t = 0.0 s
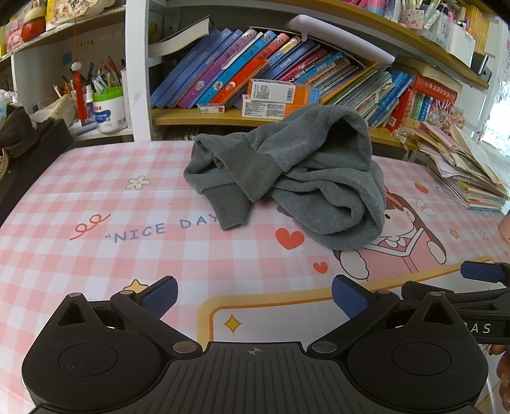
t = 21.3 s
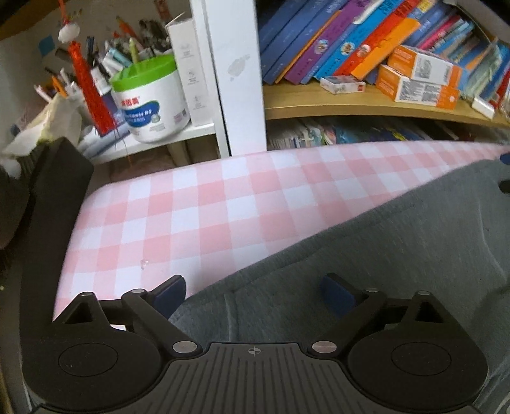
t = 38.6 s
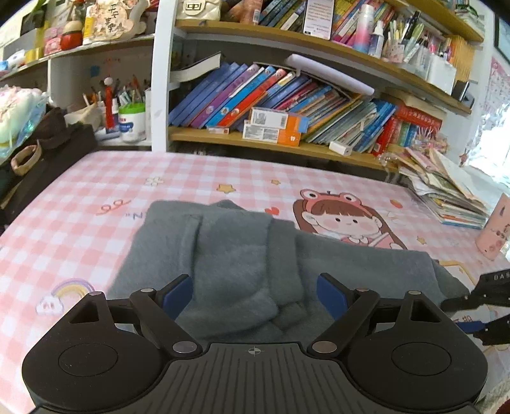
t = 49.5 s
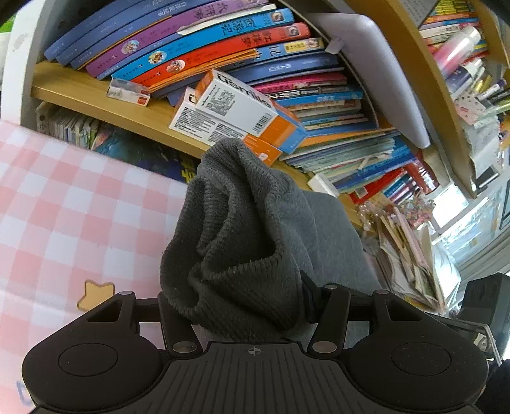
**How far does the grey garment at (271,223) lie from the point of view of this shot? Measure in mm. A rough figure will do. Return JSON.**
{"value_mm": 98}

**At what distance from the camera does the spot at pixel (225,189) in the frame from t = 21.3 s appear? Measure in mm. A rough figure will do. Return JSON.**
{"value_mm": 222}

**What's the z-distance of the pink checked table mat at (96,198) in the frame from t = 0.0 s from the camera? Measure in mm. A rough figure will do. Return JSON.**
{"value_mm": 292}

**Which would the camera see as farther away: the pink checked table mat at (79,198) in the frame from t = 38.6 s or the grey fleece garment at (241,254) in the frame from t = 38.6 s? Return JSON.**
{"value": "pink checked table mat"}

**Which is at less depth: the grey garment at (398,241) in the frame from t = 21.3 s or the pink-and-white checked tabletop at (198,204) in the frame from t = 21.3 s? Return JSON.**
{"value": "grey garment"}

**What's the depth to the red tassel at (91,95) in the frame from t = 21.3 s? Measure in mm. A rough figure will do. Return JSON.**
{"value_mm": 181}

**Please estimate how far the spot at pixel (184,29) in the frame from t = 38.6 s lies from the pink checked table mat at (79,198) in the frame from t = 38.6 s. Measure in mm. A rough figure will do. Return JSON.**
{"value_mm": 448}

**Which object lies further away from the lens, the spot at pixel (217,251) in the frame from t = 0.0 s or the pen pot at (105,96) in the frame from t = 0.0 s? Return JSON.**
{"value": "pen pot at (105,96) in the frame from t = 0.0 s"}

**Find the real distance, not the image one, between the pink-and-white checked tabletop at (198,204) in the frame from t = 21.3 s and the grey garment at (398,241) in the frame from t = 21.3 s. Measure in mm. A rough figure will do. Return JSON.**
{"value_mm": 176}

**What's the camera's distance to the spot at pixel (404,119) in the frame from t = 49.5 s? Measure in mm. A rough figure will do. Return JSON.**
{"value_mm": 251}

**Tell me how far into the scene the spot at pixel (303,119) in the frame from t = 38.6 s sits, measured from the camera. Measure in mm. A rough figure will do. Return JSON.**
{"value_mm": 546}

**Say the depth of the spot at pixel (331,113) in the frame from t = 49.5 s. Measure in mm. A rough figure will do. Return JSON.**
{"value_mm": 326}

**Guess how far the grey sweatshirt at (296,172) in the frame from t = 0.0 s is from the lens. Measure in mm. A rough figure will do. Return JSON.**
{"value_mm": 262}

